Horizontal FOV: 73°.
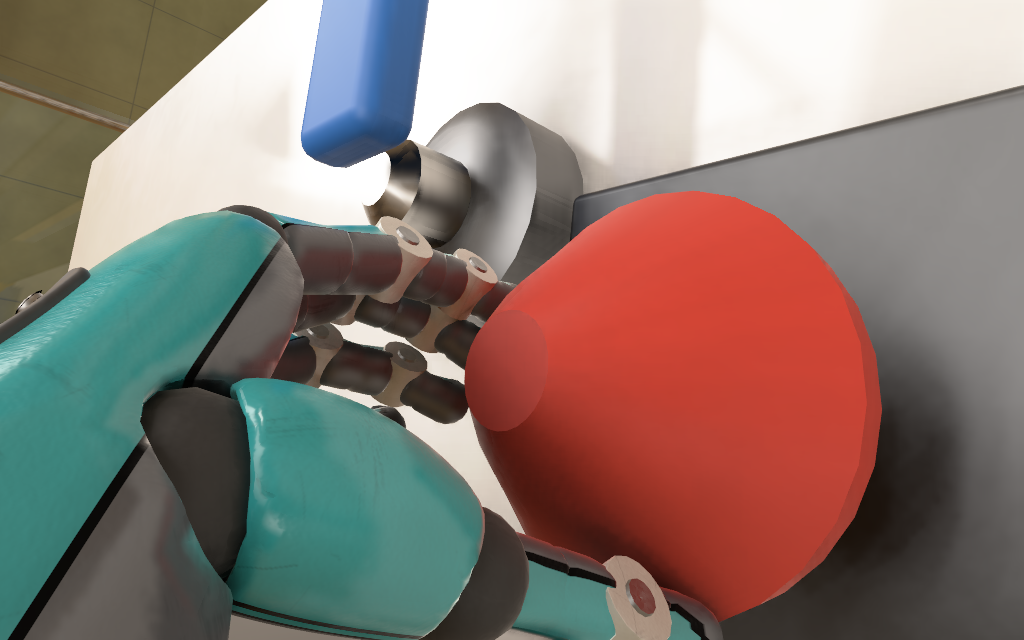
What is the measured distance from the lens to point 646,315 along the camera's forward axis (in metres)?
0.087

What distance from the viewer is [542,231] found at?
0.635 feet

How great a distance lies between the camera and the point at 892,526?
0.118 metres

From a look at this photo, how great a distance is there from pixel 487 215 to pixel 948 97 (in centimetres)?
11.1

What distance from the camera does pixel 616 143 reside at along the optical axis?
19.9 cm

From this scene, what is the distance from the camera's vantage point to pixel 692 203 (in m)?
0.106

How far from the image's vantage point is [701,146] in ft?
0.582

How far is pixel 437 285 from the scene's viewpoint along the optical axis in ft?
0.384

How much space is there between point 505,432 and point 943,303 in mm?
83

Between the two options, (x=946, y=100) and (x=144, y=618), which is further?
(x=946, y=100)

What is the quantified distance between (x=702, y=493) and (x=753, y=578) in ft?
0.047

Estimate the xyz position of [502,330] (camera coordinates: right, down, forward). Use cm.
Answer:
(-0.1, 0.1, 9.2)

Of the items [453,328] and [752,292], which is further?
[453,328]

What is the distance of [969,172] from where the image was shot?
120mm

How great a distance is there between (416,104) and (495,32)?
49 millimetres

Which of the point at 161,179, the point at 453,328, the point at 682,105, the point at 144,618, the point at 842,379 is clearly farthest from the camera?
the point at 161,179

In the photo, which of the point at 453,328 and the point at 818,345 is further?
the point at 453,328

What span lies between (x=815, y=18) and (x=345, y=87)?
11.3 cm

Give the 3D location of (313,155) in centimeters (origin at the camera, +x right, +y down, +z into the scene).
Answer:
(-5.3, -4.4, 18.5)

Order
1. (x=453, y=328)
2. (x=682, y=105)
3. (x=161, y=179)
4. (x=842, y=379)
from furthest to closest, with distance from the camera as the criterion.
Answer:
(x=161, y=179) → (x=682, y=105) → (x=453, y=328) → (x=842, y=379)

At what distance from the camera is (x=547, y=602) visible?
0.075 metres

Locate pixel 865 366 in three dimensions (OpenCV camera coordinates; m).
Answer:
(0.045, 0.006, 0.088)

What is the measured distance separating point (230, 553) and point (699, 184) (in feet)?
0.441
